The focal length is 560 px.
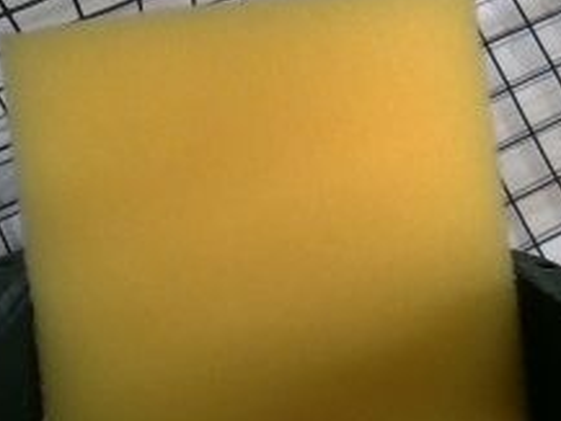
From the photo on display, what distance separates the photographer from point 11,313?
7.1 cm

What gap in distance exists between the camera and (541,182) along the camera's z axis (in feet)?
0.497

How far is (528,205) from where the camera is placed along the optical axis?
0.150 meters

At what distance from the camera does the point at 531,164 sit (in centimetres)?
15.2

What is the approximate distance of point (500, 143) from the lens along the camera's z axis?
5.93 inches

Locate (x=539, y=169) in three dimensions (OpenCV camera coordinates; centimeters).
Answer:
(6.5, -1.0, 15.2)

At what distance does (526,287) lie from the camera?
0.288 ft

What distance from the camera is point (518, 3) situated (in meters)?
0.158

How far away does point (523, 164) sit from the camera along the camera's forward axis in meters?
0.152

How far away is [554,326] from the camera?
0.081 meters
